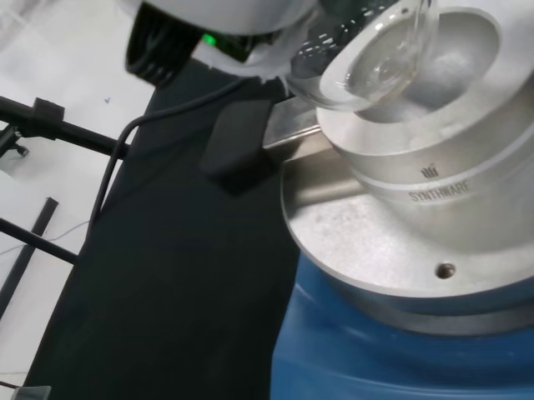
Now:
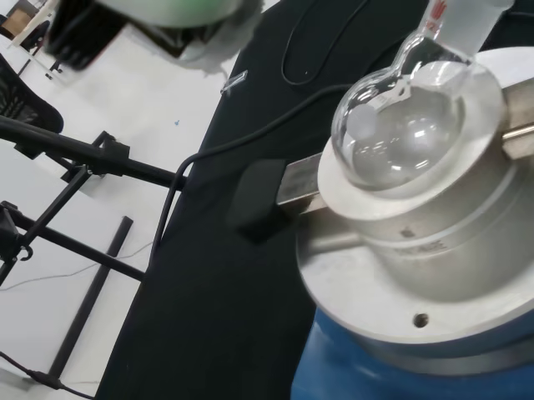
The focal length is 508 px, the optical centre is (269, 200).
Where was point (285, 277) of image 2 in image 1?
[247, 246]
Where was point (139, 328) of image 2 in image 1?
[76, 305]
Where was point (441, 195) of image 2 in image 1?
[479, 123]
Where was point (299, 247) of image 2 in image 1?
[285, 198]
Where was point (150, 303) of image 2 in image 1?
[89, 278]
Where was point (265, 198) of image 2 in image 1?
[249, 141]
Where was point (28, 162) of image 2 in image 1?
out of view
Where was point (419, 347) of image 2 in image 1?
[442, 301]
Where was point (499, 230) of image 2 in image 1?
[533, 169]
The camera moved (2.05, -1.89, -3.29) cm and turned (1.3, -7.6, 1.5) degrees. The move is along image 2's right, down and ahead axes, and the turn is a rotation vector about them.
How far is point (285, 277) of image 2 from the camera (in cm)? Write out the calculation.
In image 1: (247, 246)
Lens distortion: small
Corrected for the turn = (247, 246) rotated by (-1.3, 7.6, -1.5) degrees = (316, 258)
Disparity in x = 316 - 285 = 31 px
Pixels from centre = 316 - 269 = 47 px
Depth = (focal length * move right - pixels from centre * move ahead) / disparity = (508 * 2.05 - 47 * (-3.29)) / 31 = (1041.4 - (-154.63)) / 31 = 1196.03 / 31 = 38.6 cm
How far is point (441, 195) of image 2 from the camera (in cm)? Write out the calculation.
In image 1: (479, 123)
Lens distortion: small
Corrected for the turn = (479, 123) rotated by (-1.3, 7.6, -1.5) degrees = (560, 123)
Disparity in x = 560 - 441 = 119 px
Pixels from centre = 560 - 269 = 291 px
Depth = (focal length * move right - pixels from centre * move ahead) / disparity = (508 * 2.05 - 291 * (-3.29)) / 119 = (1041.4 - (-957.39)) / 119 = 1998.79 / 119 = 16.8 cm
